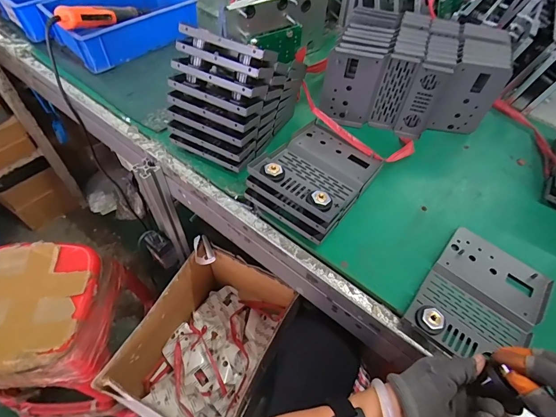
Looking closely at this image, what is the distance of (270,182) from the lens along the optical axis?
504 mm

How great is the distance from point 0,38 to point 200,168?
0.65 meters

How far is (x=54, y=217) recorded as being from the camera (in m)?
1.38

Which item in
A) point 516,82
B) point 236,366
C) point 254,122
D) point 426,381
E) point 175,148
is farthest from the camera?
point 236,366

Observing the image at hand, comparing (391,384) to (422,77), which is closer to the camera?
(391,384)

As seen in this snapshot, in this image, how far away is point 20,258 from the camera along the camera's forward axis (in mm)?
779

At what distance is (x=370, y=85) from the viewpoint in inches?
25.01

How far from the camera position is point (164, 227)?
2.505 ft

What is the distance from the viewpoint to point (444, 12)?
32.58 inches

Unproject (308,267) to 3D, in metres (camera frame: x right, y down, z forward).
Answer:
(0.046, 0.090, 0.516)

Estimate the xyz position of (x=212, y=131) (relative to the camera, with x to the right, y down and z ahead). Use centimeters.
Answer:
(-10.8, -12.7, 56.2)

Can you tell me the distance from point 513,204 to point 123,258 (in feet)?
4.21

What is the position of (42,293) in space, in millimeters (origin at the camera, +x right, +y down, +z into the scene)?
(-509, 184, 747)

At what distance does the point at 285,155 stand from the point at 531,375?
1.429 feet

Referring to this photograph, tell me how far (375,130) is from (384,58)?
143 mm

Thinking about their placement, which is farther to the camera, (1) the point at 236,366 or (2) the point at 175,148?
(1) the point at 236,366

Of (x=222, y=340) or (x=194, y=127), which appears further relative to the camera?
(x=222, y=340)

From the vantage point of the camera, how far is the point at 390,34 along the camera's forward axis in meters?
0.62

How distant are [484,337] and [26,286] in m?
0.88

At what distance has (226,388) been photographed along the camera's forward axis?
0.89 meters

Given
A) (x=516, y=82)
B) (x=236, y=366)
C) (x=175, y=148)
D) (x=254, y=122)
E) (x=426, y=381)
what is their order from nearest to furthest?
(x=426, y=381)
(x=254, y=122)
(x=175, y=148)
(x=516, y=82)
(x=236, y=366)

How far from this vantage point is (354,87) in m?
0.64

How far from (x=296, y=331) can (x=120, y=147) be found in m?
0.52
